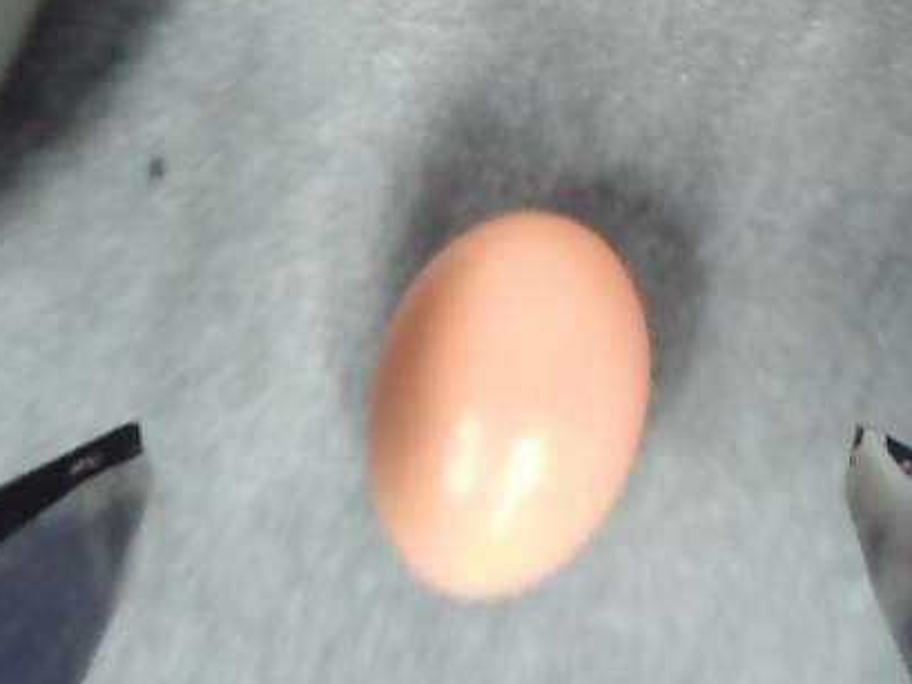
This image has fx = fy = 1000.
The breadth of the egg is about 44mm.
